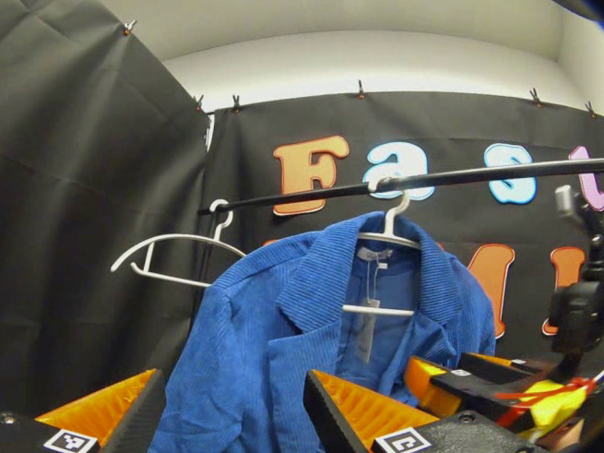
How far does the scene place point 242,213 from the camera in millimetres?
974

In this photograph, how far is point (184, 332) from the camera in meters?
0.939

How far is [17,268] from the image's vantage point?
0.366 m

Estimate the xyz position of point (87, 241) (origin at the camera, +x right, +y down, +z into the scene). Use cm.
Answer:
(-50.1, 3.9, 56.0)

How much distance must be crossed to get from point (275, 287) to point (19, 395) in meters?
0.627

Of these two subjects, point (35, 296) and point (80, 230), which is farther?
point (80, 230)

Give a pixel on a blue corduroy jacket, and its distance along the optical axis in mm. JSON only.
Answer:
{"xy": [250, 375], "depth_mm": 267}

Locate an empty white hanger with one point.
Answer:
[172, 250]

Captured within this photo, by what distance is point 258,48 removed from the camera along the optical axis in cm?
191.5

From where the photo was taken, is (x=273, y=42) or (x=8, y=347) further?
(x=273, y=42)

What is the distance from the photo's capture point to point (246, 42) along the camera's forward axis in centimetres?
196.2

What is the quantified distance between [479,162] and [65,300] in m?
1.238

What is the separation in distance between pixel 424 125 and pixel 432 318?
851 millimetres

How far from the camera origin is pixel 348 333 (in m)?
0.349

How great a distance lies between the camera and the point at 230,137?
44.33 inches

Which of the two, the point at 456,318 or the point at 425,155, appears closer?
the point at 456,318

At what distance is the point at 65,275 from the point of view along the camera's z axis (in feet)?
1.605

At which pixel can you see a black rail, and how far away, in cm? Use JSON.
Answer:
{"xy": [453, 176], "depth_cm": 32.7}

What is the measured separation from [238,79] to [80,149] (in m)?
1.638

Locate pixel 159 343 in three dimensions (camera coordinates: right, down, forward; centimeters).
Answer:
(-44.0, 43.3, 79.4)
